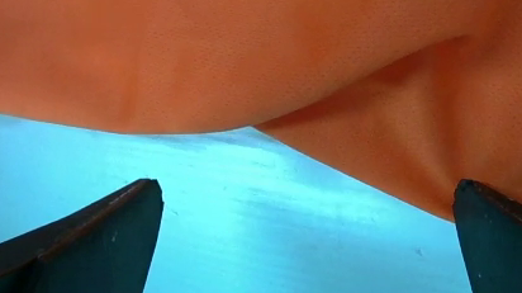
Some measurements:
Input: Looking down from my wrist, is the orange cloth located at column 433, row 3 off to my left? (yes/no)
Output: No.
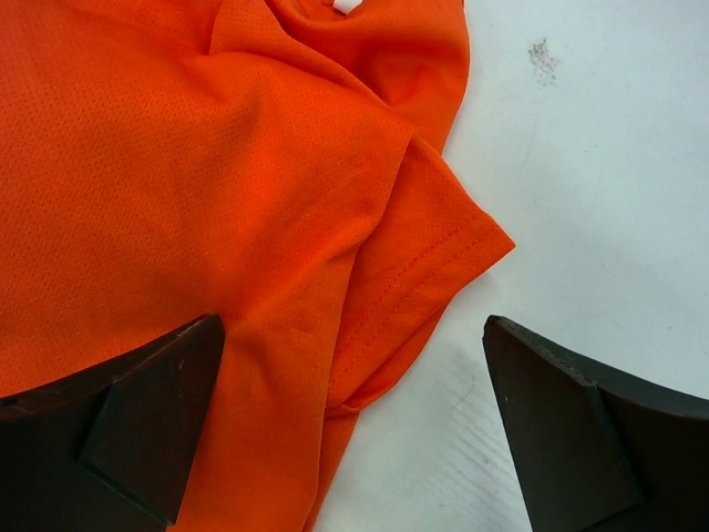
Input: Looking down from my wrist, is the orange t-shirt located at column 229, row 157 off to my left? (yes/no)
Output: Yes.
